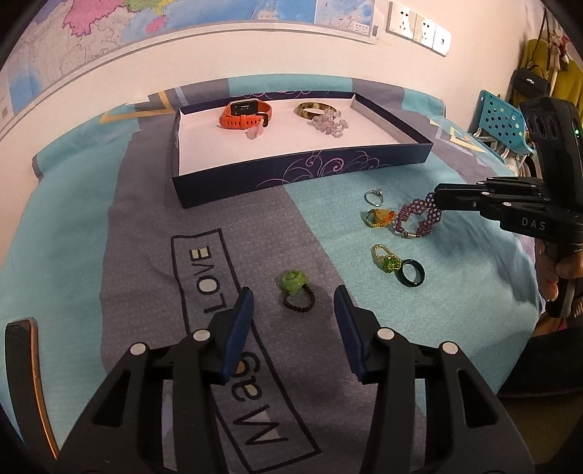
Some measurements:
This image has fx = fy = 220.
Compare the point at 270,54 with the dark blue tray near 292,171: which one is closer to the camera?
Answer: dark blue tray near 292,171
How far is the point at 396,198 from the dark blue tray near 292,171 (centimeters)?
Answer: 10.4
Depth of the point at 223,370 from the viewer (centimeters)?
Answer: 6.2
